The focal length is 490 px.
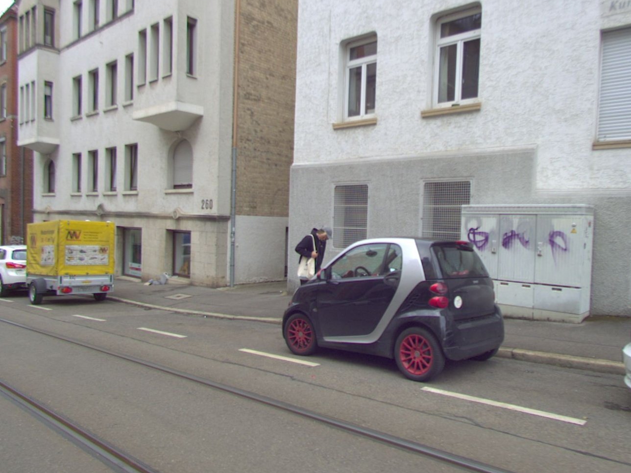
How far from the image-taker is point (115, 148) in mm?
19174

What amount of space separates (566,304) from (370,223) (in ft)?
14.4

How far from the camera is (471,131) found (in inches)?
348

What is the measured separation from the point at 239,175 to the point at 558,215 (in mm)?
9986

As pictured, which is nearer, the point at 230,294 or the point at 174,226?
the point at 230,294

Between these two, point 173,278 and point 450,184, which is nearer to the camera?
point 450,184

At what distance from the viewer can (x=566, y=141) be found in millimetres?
7666

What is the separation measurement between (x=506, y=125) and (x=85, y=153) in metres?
18.3

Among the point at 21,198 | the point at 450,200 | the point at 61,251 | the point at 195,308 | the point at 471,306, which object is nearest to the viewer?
the point at 471,306

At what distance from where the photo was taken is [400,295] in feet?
17.3

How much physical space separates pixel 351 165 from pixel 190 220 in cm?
671

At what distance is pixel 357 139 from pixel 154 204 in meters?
9.05

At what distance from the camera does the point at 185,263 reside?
16.8 metres

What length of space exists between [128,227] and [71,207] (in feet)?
18.0

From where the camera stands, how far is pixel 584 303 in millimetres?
6961

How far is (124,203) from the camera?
61.3ft

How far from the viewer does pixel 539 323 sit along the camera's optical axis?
7340 mm

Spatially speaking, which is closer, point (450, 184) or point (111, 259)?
point (450, 184)

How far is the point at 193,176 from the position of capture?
50.3 ft

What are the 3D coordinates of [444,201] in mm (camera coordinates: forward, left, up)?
(9396, -2523, 673)

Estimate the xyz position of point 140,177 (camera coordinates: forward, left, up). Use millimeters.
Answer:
(17812, 6197, 2048)

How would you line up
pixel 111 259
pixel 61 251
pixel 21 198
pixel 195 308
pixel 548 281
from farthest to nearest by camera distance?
pixel 21 198 > pixel 111 259 > pixel 61 251 > pixel 195 308 > pixel 548 281

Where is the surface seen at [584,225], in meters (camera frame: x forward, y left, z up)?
(6.94, -3.94, 0.15)
